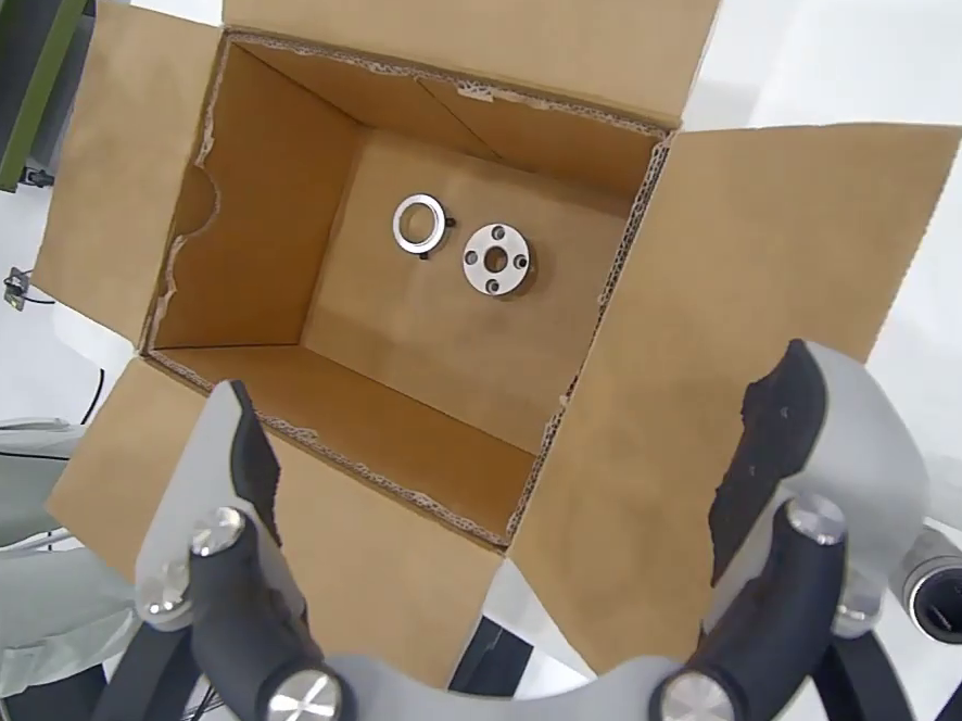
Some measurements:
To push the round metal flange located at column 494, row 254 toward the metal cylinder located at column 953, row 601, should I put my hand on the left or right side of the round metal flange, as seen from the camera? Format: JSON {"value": "left"}
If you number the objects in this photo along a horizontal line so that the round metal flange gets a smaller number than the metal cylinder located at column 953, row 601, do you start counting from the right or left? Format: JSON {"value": "left"}
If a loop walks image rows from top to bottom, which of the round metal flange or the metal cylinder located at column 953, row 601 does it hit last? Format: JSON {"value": "the metal cylinder"}
